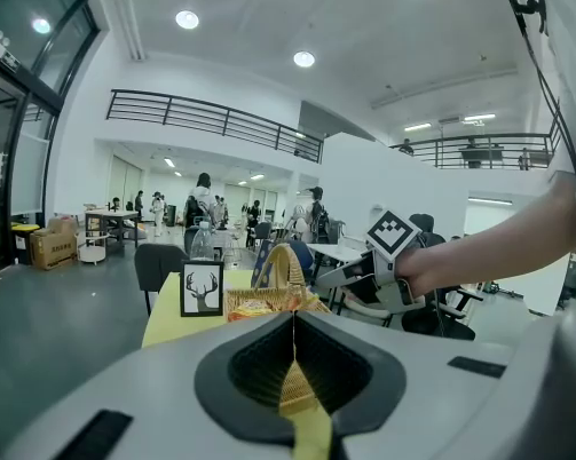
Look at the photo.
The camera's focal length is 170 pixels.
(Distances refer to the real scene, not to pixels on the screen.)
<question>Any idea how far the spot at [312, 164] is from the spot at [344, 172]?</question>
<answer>117.2 cm</answer>
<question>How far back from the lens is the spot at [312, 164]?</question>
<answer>511.3 cm.</answer>
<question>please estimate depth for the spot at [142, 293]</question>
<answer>Around 169.9 cm.</answer>
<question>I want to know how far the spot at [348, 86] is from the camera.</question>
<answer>Estimated at 463.8 cm.</answer>
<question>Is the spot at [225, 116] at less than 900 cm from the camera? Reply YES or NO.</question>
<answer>YES.</answer>
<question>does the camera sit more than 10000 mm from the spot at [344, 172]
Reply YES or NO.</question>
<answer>NO.</answer>
